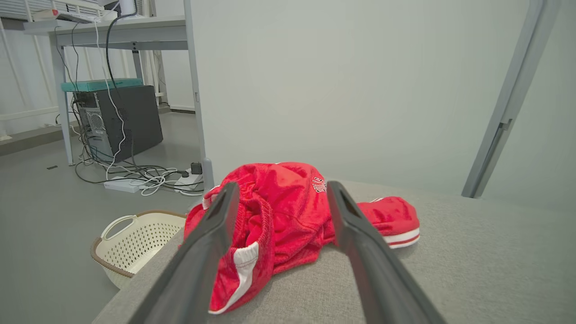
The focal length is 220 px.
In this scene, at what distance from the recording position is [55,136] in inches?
72.24

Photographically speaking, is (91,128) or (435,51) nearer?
(435,51)

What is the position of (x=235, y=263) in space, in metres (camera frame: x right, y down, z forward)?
(-0.045, 0.078, 0.188)

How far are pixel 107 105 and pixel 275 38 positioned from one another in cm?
126.1

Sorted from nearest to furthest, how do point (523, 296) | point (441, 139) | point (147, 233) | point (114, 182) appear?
point (523, 296)
point (441, 139)
point (147, 233)
point (114, 182)

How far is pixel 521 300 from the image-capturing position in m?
0.22

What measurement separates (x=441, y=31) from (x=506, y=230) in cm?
53.8

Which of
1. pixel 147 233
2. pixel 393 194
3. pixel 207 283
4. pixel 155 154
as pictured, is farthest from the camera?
pixel 155 154

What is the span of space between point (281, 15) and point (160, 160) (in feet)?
4.49

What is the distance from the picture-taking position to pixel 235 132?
840mm

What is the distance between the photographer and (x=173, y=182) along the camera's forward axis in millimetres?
1229

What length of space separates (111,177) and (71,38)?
751 millimetres

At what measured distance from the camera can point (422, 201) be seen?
1.359 feet

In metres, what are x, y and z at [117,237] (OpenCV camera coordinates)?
(-0.518, 0.199, 0.653)

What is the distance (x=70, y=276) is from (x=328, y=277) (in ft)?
2.98

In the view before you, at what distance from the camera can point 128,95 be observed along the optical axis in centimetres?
148.4

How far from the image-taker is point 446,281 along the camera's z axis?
24.4cm

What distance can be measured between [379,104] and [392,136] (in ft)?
0.36

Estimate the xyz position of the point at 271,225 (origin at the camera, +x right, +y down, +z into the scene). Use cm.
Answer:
(-1.7, 5.6, 23.1)

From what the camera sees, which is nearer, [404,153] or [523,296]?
[523,296]

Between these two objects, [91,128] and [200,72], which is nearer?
[200,72]

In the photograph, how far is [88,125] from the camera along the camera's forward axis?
136.5cm

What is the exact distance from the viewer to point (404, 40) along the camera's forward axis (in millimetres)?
605
